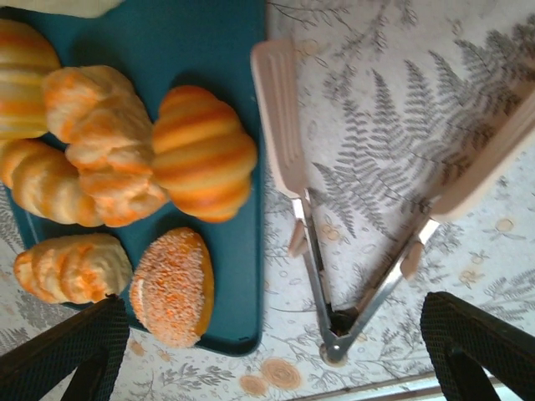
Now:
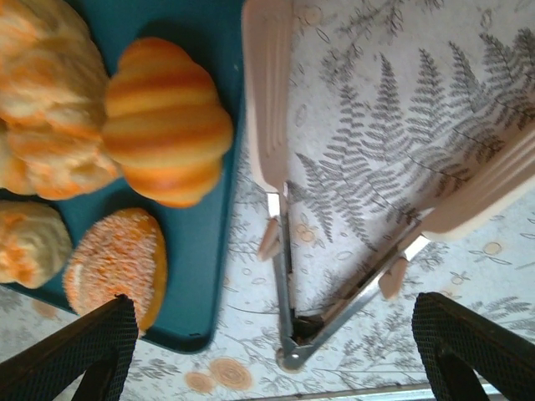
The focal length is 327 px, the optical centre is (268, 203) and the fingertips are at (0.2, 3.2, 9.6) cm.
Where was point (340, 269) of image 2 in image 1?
[367, 262]
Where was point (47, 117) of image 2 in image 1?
[108, 160]
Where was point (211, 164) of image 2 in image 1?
[241, 181]
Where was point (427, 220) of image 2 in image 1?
[436, 205]
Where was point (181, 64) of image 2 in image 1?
[209, 103]
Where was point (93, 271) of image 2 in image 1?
[153, 283]
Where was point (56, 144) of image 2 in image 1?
[116, 180]
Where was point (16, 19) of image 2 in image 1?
[83, 89]
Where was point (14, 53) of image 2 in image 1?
[82, 114]
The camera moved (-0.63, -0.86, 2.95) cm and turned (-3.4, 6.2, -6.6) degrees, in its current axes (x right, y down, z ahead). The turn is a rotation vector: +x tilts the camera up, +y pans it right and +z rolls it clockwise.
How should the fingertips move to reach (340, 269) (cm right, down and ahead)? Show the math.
In image 1: (367, 262)
Lens distortion: small
Corrected for the turn = (367, 262) rotated by (3.4, -6.2, 6.6) degrees = (323, 250)
Disparity in y = 250 - 269 = -19 px
Pixels from centre = 250 - 203 = 47 px
Depth = (focal length * move down - pixels from centre * move ahead) / disparity = (327 * (-0.86) - 47 * 2.95) / (-19) = (-281.22 - 138.65) / (-19) = -419.87 / (-19) = 22.1 cm
Right of the camera = (x - centre x) * depth / focal length = (340 - 268) * 22.1 / 327 = 4.9 cm
Down from the camera = (y - centre y) * depth / focal length = (269 - 203) * 22.1 / 327 = 4.5 cm
From the fingertips = (right, down, depth) - fingertips = (4.9, 4.5, 22.1) - (0.2, 3.2, 9.6) = (4.7, 1.3, 12.5) cm
Is that point where the fingertips would close? no
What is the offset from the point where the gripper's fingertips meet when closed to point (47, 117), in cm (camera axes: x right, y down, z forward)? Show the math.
In image 1: (108, 160)
Lens distortion: small, but the point shifts too little to triangulate reliably
Depth ~ 17.1 cm
Right of the camera ~ -11.8 cm
Down from the camera ~ -4.6 cm
From the fingertips = (right, down, depth) - fingertips = (-11.8, -4.6, 17.1) - (0.2, 3.2, 9.6) = (-12.0, -7.8, 7.5) cm
Is that point where the fingertips would close? no
